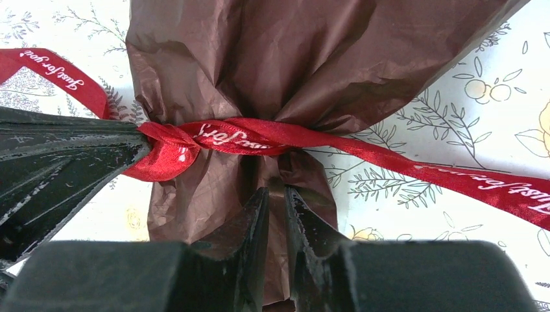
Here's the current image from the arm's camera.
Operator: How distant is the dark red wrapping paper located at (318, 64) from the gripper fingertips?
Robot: ~3 in
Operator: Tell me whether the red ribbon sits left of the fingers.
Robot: yes
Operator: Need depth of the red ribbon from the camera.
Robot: ~5 in
